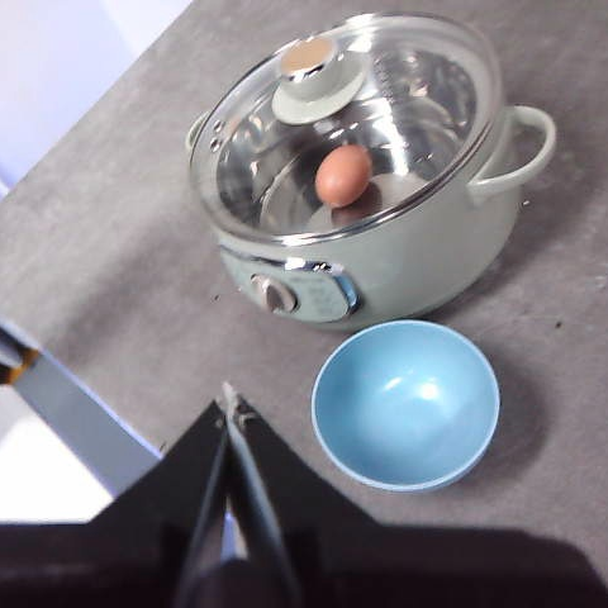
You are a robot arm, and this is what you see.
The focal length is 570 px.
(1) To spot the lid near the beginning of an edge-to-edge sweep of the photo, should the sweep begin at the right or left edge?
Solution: Right.
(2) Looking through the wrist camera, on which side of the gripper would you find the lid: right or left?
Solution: Right.
